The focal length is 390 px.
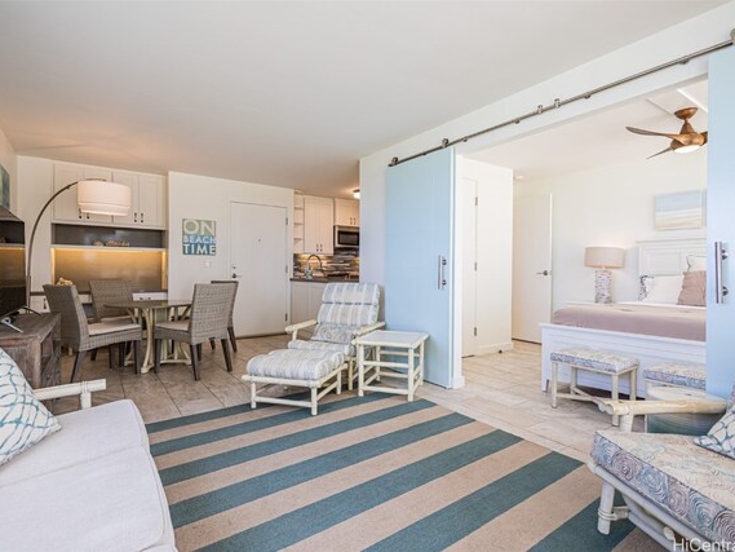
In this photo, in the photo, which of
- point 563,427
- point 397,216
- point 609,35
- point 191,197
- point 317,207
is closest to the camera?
point 609,35

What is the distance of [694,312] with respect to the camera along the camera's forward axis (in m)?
3.04

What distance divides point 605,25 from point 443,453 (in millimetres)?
2468

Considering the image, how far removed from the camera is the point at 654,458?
1262 millimetres

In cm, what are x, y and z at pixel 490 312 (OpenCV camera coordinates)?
(153, 45, 485)

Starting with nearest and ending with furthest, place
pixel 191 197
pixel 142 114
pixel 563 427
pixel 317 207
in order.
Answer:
pixel 563 427
pixel 142 114
pixel 191 197
pixel 317 207

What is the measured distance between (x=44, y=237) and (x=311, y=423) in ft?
14.3

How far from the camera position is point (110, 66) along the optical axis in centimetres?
245

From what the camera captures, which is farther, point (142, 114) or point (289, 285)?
point (289, 285)

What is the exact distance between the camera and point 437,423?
2618 millimetres

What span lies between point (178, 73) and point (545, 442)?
3.26 m

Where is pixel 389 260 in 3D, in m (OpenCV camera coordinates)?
(0.23, -0.16, 4.05)

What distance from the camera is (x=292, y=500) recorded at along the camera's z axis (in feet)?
5.61

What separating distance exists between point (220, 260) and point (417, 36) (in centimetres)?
430

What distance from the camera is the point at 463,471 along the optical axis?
6.51 ft

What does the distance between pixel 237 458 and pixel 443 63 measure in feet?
8.63

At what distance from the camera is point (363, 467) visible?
2.01m

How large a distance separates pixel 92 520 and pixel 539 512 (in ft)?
5.28

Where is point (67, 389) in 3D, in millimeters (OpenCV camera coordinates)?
(-1309, 496, 1694)

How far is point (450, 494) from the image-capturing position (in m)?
1.77

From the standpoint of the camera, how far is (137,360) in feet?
12.0

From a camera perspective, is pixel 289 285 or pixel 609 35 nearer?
pixel 609 35

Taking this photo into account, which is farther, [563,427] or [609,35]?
[563,427]
